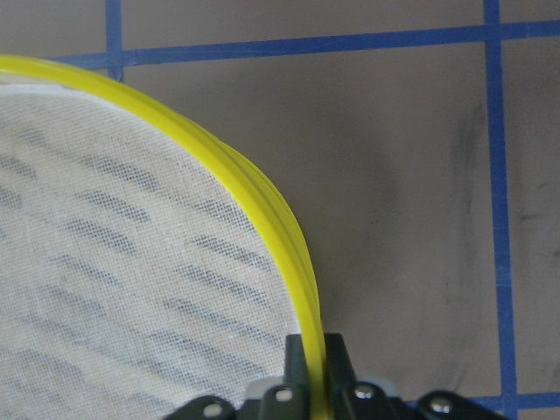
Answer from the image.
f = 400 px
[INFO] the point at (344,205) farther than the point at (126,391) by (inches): 3
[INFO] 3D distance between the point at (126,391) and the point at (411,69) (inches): 9
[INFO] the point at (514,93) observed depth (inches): 10
